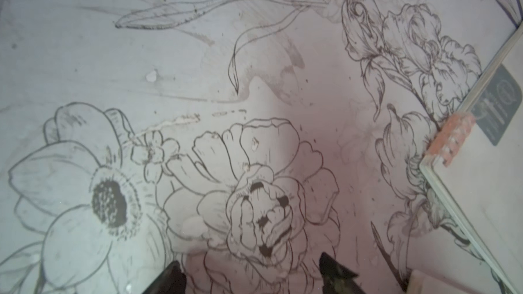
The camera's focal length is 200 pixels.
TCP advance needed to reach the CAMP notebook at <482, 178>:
67 millimeters.
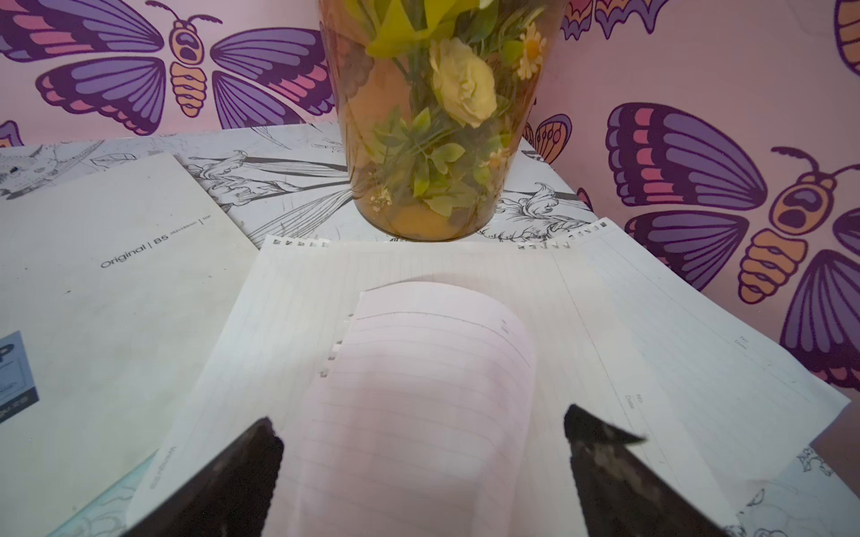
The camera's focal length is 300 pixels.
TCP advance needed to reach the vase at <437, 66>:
128 millimeters.
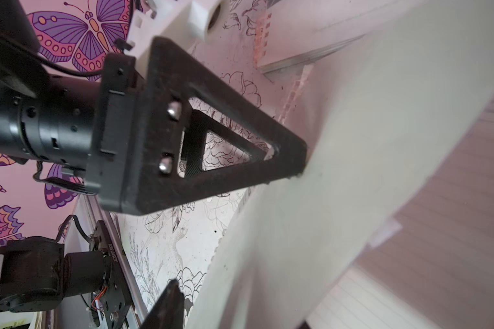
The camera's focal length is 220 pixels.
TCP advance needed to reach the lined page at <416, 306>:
13 millimeters.
